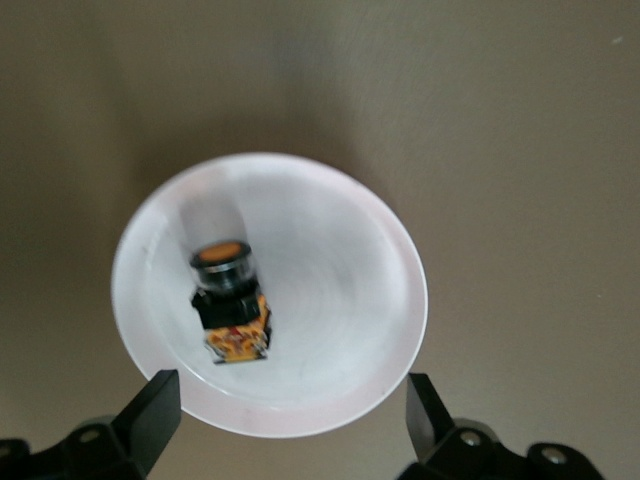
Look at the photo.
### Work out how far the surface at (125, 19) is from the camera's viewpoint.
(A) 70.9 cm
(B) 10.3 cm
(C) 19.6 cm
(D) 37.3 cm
(C) 19.6 cm

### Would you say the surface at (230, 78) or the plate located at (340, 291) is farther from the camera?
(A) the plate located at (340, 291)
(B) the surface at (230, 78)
(A) the plate located at (340, 291)

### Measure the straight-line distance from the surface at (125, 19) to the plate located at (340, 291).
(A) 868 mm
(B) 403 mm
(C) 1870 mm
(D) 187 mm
(D) 187 mm

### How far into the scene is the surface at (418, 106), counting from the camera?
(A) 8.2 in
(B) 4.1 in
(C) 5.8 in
(A) 8.2 in

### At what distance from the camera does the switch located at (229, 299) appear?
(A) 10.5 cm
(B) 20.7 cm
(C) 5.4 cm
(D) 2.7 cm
(B) 20.7 cm

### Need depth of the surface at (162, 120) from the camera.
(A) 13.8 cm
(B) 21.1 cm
(B) 21.1 cm

